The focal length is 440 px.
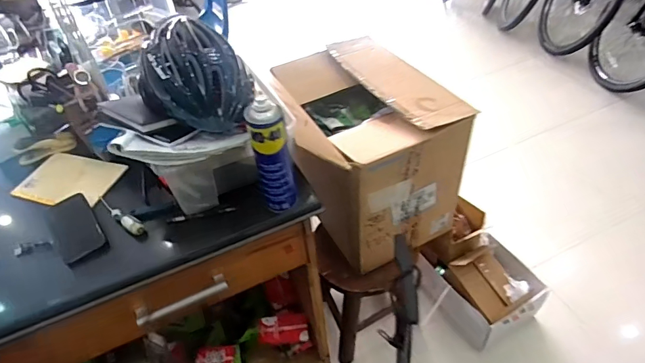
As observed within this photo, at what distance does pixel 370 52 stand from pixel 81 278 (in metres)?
0.943

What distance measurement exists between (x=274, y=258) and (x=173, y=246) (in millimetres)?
212

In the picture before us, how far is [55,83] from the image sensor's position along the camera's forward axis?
0.991 metres

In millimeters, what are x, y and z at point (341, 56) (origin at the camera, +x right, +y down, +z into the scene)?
(59, -378, 1321)

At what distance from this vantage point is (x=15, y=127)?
1.039 m

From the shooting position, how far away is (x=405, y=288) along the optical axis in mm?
920

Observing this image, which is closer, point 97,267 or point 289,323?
point 97,267

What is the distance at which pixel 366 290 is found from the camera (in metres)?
1.304

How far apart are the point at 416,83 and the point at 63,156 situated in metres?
0.919

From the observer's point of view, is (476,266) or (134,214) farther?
(476,266)

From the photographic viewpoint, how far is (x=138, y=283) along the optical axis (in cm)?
86.4

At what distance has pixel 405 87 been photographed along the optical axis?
3.950 ft

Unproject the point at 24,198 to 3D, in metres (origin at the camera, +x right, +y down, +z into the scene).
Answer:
(-0.637, 0.036, 0.930)

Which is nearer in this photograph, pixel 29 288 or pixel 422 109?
pixel 29 288

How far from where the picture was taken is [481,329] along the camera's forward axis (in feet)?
4.652

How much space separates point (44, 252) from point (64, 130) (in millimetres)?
387

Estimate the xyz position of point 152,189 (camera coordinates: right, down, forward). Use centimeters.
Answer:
(-36.1, 1.7, 92.6)

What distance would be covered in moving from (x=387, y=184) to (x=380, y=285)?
383mm

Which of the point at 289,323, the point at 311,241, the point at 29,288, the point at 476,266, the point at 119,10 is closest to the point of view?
the point at 29,288

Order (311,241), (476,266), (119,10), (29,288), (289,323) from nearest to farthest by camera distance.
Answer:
(29,288) < (311,241) < (119,10) < (289,323) < (476,266)

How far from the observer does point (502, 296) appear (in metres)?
1.427

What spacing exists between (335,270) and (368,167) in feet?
1.566

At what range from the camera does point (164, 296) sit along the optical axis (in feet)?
2.878
